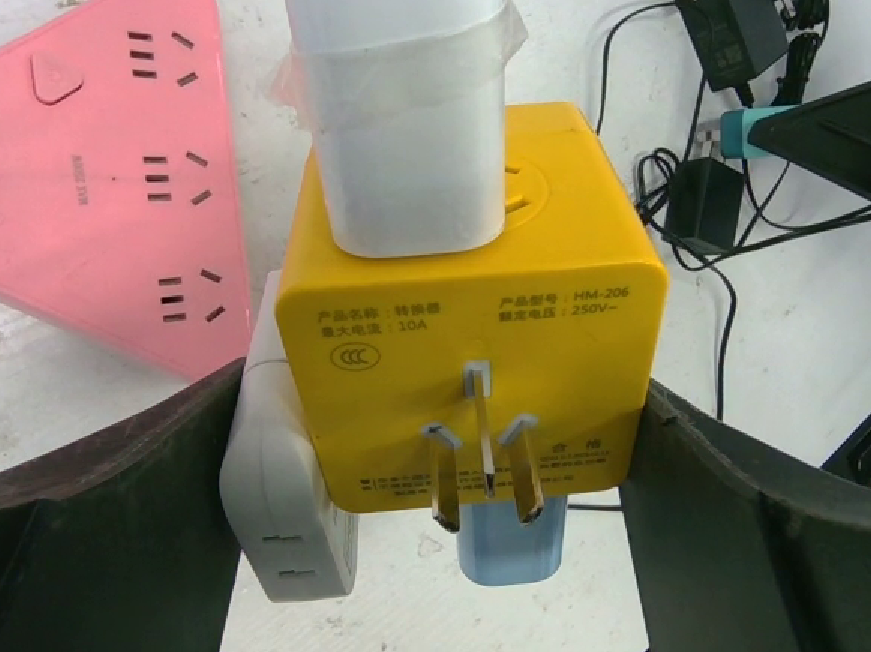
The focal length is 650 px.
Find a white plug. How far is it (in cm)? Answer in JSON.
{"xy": [393, 84], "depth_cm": 7.6}
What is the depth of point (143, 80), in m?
0.218
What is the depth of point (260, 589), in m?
0.274
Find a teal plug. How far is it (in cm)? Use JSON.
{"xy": [733, 135], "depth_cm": 36.4}
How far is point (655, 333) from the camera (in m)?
0.100
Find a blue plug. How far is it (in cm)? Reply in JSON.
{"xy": [508, 546], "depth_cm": 14.7}
